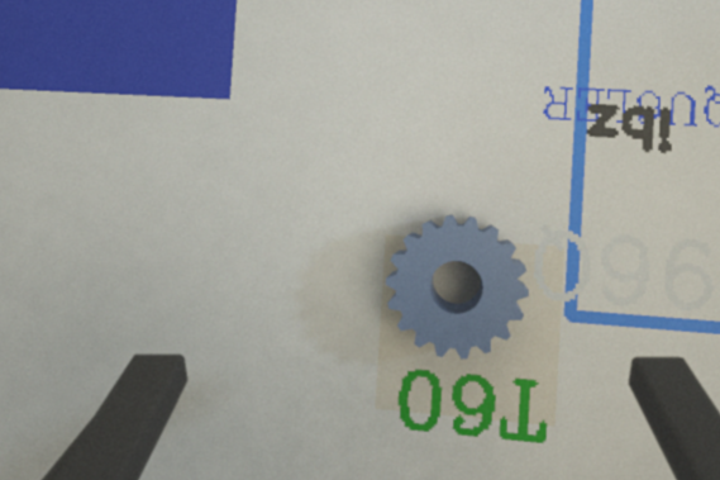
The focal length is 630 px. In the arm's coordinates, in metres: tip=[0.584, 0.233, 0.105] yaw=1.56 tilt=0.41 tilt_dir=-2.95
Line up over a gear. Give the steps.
Gear: at (446, 314)
Going straight down, the gripper lands at: (423, 318)
Gap right in the image ≈ 0.007 m
Gap up in the image ≈ 0.001 m
Image right, in the arm's axes = (cos(yaw), sin(yaw)) = (cos(1.56), sin(1.56)) = (0.011, 1.000)
Image up, in the arm's axes = (-sin(yaw), cos(yaw)) = (-1.000, 0.011)
Move = gap right × image right + gap up × image up = 0.007 × (0.011, 1.000) + 0.001 × (-1.000, 0.011) = (-0.001, 0.007) m
Goal = tip + move = (0.584, 0.233) + (-0.001, 0.007) = (0.583, 0.240) m
Length of the move = √((-0.001)² + 0.007²) = 0.007 m
Lined up to begin with (within 0.02 m)? 0.007 < 0.02, so yes
